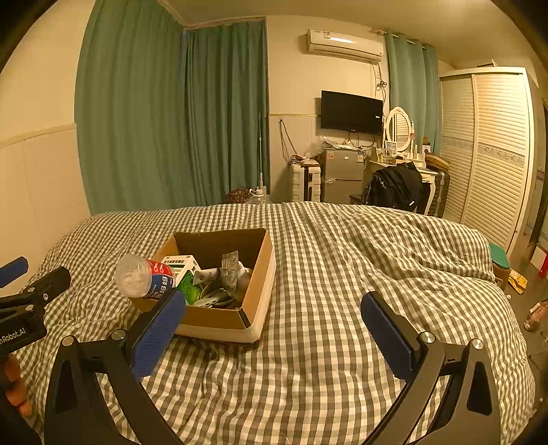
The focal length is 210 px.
Could you estimate how far point (304, 52) is from the camera? Reply in plain English. Answer: About 1.72 m from the camera.
how far point (353, 369) from point (255, 350)
Reply in plain English. Answer: About 0.15 m.
What's the depth of point (353, 369) in this frame? Reply in plain English. Answer: The camera is 0.23 m from point (353, 369).
distance camera point (255, 350)
Reply in plain English. Answer: Point (255, 350) sits about 0.29 m away.
From the camera's viewpoint, is point (229, 181) closer in than point (180, 180)? (Y/N) Answer: N
